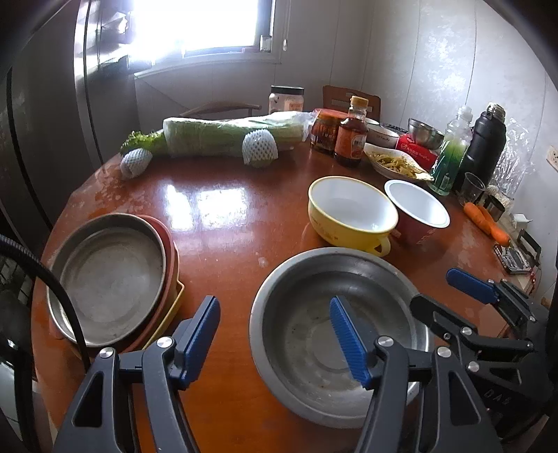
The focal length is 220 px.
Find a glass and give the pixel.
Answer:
[471, 188]

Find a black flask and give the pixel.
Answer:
(485, 146)

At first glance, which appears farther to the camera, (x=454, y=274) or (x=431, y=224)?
(x=431, y=224)

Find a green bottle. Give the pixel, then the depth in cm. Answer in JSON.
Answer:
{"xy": [450, 157], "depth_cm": 32.9}

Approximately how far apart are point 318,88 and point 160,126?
1074mm

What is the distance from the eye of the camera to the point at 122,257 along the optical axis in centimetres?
17.5

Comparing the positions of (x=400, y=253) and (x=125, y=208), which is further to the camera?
(x=125, y=208)

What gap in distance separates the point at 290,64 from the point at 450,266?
4.636ft

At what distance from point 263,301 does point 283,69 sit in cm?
144.5

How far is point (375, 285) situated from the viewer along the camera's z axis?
0.182m

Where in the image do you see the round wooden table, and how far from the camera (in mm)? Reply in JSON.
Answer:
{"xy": [216, 223], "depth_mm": 263}

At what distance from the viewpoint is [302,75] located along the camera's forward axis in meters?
1.070

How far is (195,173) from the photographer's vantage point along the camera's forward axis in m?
0.352

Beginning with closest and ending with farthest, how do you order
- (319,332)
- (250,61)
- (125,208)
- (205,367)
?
(205,367)
(319,332)
(125,208)
(250,61)

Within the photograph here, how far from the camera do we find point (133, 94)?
2.682 feet

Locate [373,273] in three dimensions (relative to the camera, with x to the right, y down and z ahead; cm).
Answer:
(8.8, 2.7, 18.1)

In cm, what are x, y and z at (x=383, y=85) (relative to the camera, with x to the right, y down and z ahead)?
(68.8, -102.6, 96.8)

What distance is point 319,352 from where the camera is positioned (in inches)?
6.36

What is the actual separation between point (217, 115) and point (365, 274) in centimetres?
133.7

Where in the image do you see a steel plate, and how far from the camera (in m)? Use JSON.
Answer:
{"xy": [108, 279], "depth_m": 0.159}

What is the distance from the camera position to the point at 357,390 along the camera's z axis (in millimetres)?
131

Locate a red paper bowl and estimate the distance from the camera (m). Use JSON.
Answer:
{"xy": [419, 209], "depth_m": 0.286}

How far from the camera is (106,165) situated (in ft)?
1.281
